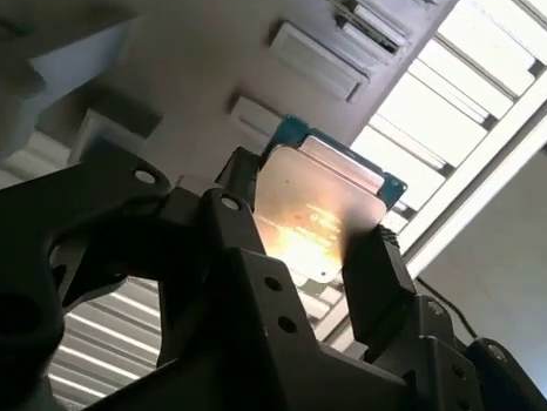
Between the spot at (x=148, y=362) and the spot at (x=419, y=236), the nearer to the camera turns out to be the spot at (x=419, y=236).
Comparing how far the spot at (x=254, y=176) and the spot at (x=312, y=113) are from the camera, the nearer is the spot at (x=254, y=176).
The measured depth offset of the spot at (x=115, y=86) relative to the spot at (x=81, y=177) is 18.5 cm.
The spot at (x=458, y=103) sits 28.6 cm from the camera.
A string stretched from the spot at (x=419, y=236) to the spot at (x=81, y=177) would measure 27.9 cm.
